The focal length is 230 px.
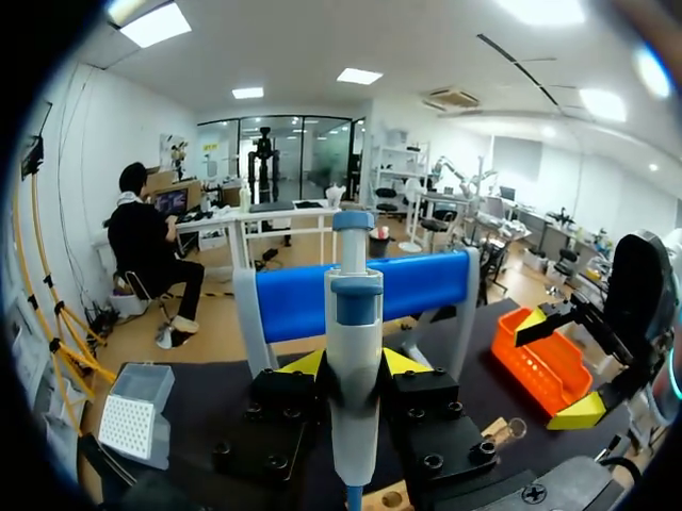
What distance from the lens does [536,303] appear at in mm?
1917

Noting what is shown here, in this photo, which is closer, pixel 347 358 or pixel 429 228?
pixel 347 358

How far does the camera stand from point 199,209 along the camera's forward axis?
278.9 centimetres

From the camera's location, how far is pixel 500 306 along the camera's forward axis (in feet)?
2.021

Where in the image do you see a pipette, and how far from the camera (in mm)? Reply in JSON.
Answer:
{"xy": [354, 351], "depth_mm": 79}

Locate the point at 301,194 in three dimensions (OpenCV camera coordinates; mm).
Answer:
(-1291, -1834, 5447)

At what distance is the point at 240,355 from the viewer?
1.272 metres

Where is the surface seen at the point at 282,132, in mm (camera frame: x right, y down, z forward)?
(-1675, -3256, 4619)

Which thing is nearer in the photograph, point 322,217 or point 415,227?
point 322,217

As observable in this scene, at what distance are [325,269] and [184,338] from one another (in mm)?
1690

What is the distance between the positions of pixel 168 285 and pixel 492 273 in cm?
324.1

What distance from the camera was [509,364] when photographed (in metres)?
0.387

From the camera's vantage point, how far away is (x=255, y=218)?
4.898ft

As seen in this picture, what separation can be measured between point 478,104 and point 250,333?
4589mm

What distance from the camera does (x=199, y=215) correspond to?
4.683ft

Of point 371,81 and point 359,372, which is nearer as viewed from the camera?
point 359,372

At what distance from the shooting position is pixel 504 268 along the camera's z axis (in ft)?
8.691

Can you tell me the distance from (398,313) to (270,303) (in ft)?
0.455
